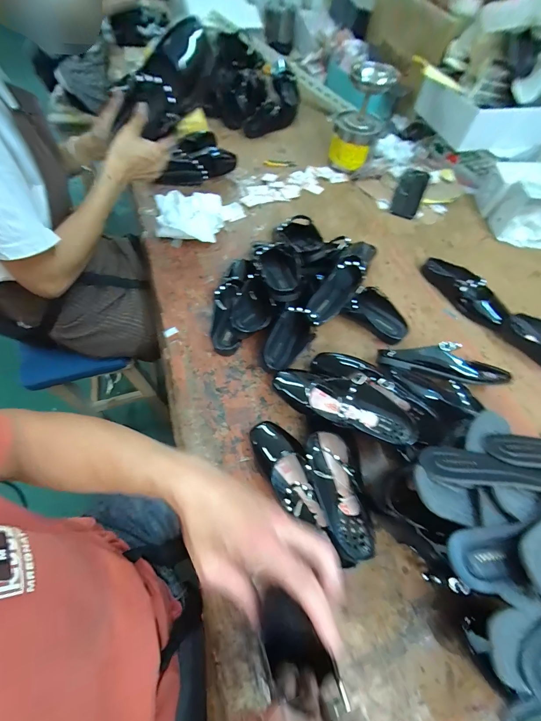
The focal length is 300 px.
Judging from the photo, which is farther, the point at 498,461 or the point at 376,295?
the point at 376,295

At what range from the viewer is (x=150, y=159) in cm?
55.1

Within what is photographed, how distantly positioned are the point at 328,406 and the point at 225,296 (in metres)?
0.294

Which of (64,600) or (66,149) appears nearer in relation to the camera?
(64,600)

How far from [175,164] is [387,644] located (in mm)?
1051

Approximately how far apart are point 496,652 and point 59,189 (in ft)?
2.982

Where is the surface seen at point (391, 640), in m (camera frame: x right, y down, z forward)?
(0.155, 0.358, 0.388)

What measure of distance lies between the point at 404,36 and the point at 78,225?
3.897 feet

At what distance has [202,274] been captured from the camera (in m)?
0.691

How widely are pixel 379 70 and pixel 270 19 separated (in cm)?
78.3

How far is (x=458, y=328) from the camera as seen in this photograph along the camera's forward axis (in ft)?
2.164

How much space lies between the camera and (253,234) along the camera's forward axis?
0.780 metres

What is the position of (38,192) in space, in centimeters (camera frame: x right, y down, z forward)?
(-35.3, -25.6, 46.1)

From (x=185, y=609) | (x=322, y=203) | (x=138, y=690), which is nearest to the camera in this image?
(x=138, y=690)

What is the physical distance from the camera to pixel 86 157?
0.638 m

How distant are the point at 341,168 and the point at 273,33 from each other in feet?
3.121

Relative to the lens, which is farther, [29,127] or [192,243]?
[192,243]

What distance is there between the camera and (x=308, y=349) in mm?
606

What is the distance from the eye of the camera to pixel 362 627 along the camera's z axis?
39.5cm

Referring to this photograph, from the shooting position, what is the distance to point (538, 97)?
0.829 metres

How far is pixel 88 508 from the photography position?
0.516 metres

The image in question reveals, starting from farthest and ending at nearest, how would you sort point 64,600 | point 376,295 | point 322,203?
point 322,203, point 376,295, point 64,600

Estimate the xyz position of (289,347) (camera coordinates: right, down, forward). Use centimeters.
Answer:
(3.5, -2.4, 57.3)
